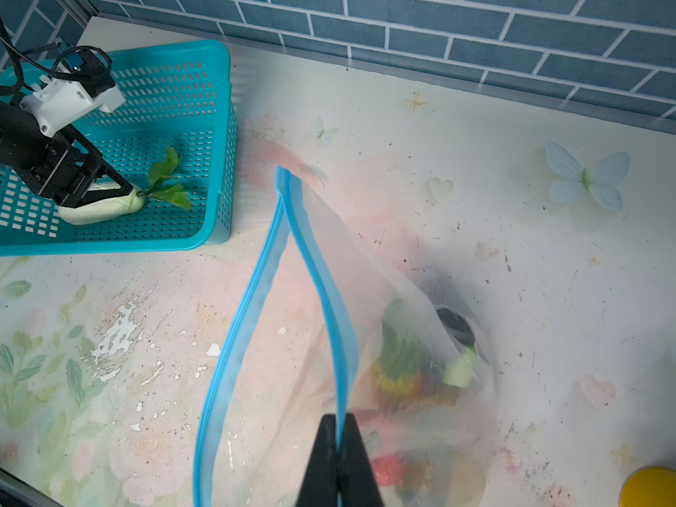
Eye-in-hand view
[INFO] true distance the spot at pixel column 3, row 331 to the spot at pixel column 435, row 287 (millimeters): 662
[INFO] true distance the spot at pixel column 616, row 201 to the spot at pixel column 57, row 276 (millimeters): 824
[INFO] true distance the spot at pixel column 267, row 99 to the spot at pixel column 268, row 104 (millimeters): 10
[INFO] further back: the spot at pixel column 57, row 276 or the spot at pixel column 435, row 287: spot at pixel column 57, row 276
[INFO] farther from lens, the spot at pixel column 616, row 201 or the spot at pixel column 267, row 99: spot at pixel column 267, row 99
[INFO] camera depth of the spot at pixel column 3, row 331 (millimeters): 438
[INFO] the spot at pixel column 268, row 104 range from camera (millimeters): 480
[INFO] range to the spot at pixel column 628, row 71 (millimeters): 382
